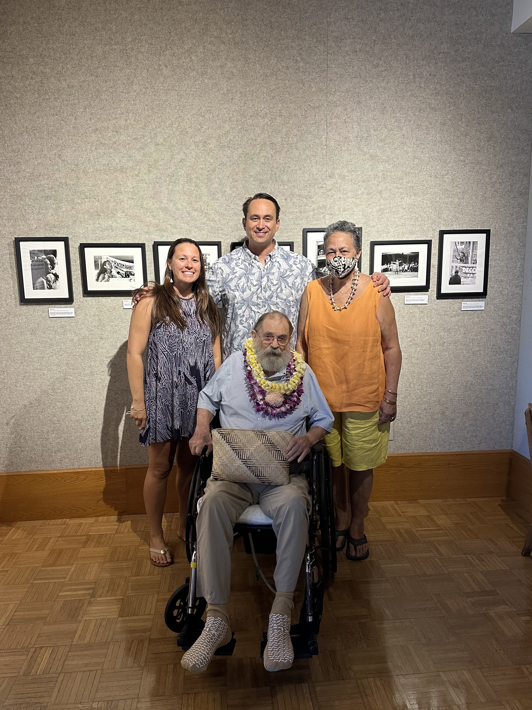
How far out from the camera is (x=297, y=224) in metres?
3.58

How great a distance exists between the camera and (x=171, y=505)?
3.76m

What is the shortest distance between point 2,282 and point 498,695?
343 cm

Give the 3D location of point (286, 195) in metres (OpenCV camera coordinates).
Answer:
(0.13, -1.04, 3.55)

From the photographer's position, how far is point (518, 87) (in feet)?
11.9

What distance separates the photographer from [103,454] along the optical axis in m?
3.72

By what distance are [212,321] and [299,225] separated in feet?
3.33

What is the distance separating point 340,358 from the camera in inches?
115

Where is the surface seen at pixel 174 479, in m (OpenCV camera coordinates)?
(-0.63, 0.86, 3.74)

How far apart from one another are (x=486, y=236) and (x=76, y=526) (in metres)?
3.38

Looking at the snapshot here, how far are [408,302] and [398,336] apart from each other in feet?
0.85

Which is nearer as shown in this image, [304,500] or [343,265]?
[304,500]

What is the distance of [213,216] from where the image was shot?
3526mm

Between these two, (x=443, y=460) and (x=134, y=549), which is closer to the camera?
(x=134, y=549)

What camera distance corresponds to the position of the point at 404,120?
11.7 feet

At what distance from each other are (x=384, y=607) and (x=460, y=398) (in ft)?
5.76

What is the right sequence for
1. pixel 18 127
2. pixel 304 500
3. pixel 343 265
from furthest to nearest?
pixel 18 127 → pixel 343 265 → pixel 304 500

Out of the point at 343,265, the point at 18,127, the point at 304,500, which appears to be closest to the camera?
the point at 304,500

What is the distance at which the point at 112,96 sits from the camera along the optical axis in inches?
133

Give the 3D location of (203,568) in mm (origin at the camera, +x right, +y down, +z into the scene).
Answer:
(-259, 874, 2227)

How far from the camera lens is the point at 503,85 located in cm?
361

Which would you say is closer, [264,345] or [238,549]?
[264,345]

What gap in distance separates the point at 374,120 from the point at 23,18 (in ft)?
7.31
